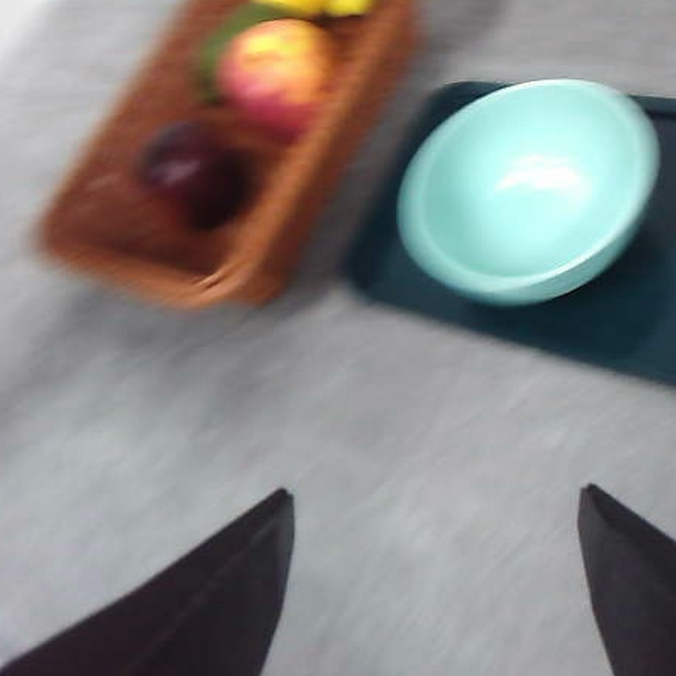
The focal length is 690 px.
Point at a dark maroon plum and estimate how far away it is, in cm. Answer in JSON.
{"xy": [187, 164], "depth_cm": 43.7}
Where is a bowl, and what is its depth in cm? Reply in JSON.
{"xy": [523, 195], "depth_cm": 39.5}
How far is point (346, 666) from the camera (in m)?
0.327
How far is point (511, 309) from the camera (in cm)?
37.5
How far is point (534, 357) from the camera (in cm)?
36.1
